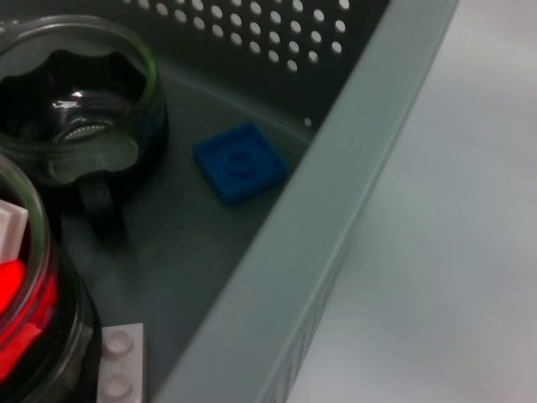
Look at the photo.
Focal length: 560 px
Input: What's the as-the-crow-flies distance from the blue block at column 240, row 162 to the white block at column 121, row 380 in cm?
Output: 10.8 cm.
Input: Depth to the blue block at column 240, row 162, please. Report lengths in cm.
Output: 25.8 cm.
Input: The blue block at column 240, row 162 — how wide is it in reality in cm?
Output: 3.4 cm.
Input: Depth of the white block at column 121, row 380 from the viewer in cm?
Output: 20.2 cm.
